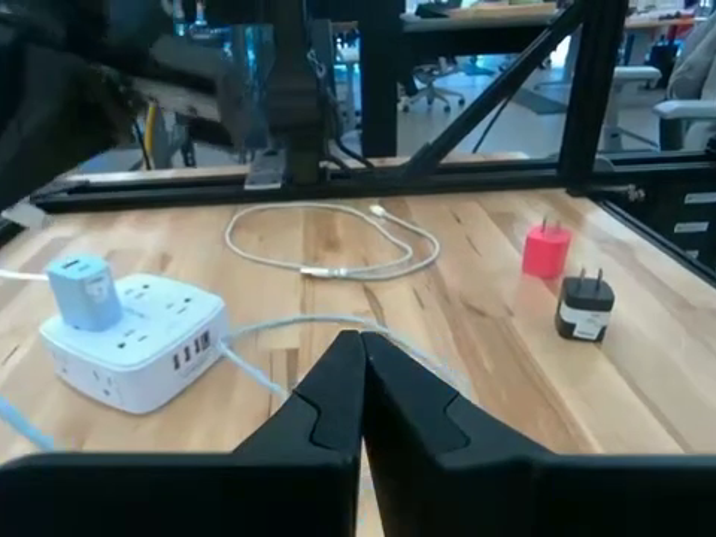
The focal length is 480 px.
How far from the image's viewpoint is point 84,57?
8.27 inches

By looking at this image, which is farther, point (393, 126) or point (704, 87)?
point (704, 87)

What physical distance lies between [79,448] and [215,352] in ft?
0.351

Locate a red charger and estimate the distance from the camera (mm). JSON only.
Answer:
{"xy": [543, 248], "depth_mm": 462}

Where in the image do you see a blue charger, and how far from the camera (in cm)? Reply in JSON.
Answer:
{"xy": [81, 291], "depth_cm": 29.3}

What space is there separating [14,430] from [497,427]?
1.125 ft

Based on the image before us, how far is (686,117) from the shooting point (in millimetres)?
1240

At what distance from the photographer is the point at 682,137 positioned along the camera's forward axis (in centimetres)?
147.5

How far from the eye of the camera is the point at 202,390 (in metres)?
0.331

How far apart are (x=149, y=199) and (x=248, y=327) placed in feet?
1.155

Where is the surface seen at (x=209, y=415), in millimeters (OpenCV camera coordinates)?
(-98, 97, 311)

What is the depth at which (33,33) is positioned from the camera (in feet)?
0.699

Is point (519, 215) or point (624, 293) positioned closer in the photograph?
point (624, 293)

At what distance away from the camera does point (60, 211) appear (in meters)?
0.635

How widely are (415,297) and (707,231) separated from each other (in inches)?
21.06

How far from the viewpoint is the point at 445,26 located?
0.948 meters

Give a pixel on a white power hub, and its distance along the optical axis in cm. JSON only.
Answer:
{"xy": [134, 342], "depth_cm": 30.5}

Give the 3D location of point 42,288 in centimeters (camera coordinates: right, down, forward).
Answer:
(-31.5, 2.0, 45.6)

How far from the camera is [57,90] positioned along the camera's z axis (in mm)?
207
